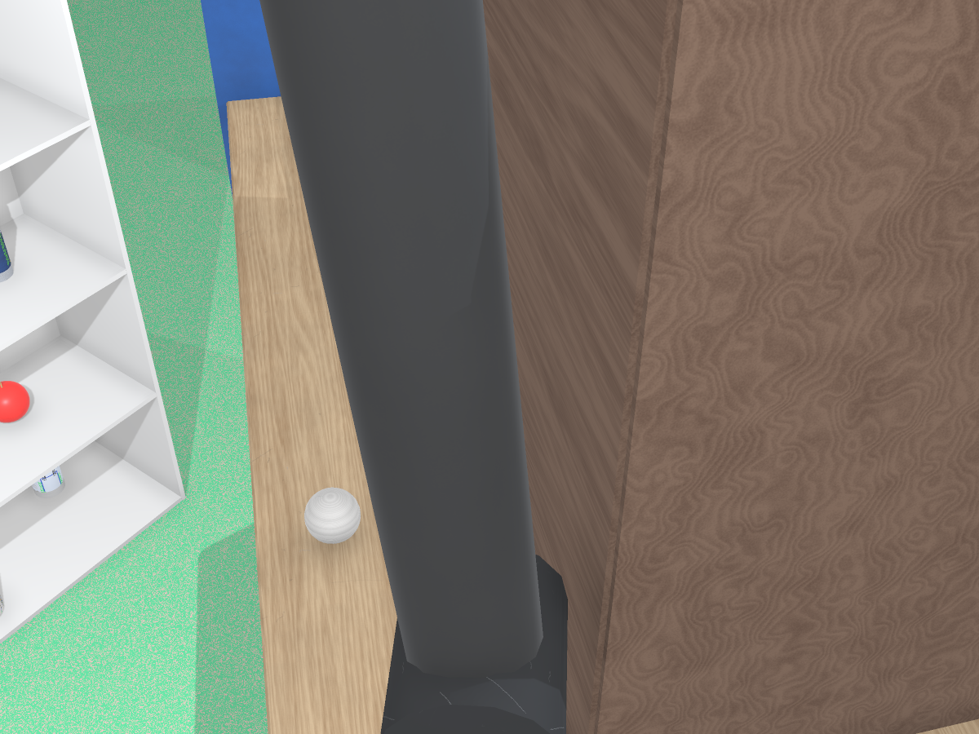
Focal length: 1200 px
Comparing how far the spot at (766, 350) and the spot at (321, 537) are from the camera, the farther is the spot at (321, 537).
Between the spot at (749, 79) and the ball at pixel (332, 515), the greater distance from the camera belongs to the ball at pixel (332, 515).
Between the spot at (19, 540) and the spot at (952, 165), the one more in the foreground is the spot at (952, 165).
Of the spot at (77, 113) and the spot at (938, 606), the one sitting further away is the spot at (77, 113).
